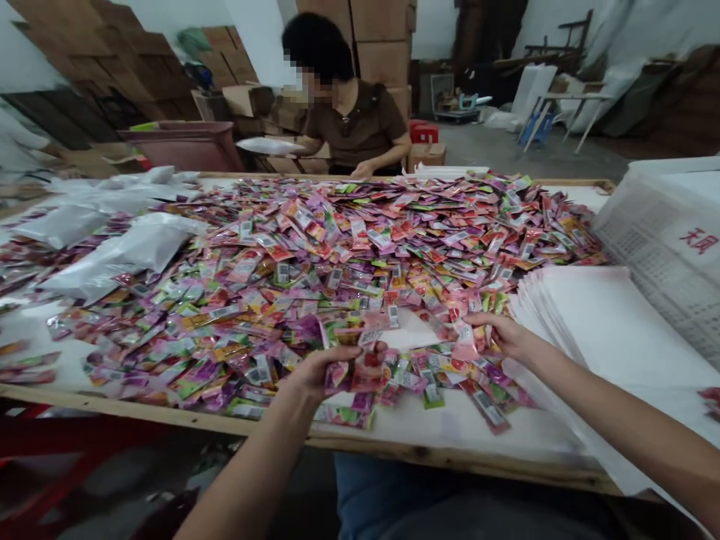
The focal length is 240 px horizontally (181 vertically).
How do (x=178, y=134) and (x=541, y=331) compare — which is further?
(x=178, y=134)

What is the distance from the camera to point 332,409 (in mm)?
398

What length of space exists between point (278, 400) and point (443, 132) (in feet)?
19.471

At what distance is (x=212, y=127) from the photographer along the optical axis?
162.2 cm

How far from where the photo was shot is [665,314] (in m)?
0.346

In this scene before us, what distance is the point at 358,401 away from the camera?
40.4 cm

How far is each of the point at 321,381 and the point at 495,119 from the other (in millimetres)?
5818

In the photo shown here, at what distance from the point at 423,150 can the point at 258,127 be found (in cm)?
173.6

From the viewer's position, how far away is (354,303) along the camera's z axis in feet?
1.707

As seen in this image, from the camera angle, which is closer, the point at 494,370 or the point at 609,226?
the point at 494,370

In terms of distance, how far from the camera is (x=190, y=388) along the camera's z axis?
1.482 ft

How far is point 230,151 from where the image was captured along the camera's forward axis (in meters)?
1.811

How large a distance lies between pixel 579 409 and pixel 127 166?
2484 mm

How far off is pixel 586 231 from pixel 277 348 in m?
0.775

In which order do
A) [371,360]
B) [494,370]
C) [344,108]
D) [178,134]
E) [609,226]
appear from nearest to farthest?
[371,360] → [494,370] → [609,226] → [344,108] → [178,134]

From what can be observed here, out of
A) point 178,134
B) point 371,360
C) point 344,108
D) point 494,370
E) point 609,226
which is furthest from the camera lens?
point 178,134

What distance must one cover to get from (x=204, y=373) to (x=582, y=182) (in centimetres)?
147.1

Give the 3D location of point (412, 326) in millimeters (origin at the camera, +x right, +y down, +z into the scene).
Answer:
(115, 162, 496)

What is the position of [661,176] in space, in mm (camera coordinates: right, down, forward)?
(537, -223, 335)

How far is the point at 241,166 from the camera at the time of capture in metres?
1.979

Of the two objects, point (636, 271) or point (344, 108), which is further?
point (344, 108)

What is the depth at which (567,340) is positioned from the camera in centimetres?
35.4

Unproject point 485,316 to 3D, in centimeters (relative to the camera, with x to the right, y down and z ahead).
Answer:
(16.6, 8.1, 28.7)
